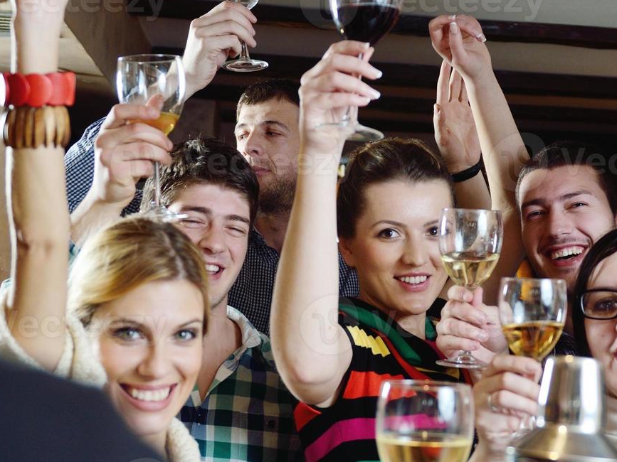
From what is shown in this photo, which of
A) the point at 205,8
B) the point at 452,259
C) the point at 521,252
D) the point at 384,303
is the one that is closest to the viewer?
the point at 452,259

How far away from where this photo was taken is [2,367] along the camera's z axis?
0.30 m

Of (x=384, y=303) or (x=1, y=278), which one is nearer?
(x=384, y=303)

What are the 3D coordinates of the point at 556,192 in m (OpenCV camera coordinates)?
(0.51, -0.08, 1.90)

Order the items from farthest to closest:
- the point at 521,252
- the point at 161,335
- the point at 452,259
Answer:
the point at 521,252 → the point at 452,259 → the point at 161,335

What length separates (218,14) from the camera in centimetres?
181

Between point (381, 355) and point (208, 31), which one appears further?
point (208, 31)

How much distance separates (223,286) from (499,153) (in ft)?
2.68

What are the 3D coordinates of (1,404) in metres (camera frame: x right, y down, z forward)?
(-0.09, 0.05, 0.30)

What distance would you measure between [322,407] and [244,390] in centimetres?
22

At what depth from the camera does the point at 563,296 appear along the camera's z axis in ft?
3.74

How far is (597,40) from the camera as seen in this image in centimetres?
499

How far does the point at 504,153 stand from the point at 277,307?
107 cm

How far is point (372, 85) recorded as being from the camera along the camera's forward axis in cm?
647

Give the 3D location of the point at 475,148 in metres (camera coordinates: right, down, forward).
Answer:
(0.38, -0.19, 2.11)

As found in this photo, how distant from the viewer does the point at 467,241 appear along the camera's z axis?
1371 millimetres

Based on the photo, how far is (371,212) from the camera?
1.69 metres

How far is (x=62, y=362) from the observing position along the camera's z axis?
3.41ft

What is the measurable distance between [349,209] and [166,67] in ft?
1.80

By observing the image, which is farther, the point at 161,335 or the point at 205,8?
the point at 205,8

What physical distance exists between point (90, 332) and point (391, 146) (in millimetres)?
828

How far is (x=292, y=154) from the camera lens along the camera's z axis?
2676 millimetres

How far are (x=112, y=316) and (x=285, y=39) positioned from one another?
15.7 feet
